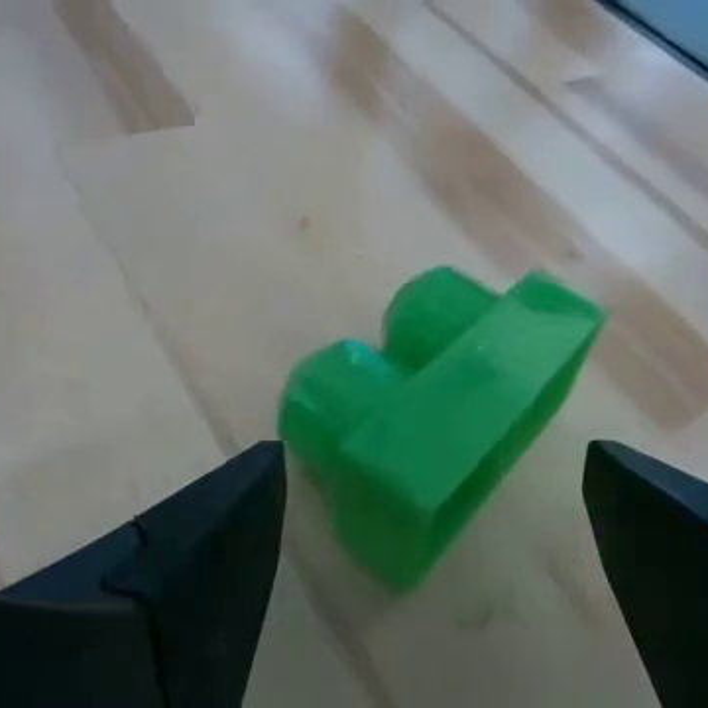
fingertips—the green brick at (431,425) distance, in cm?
1.0 cm

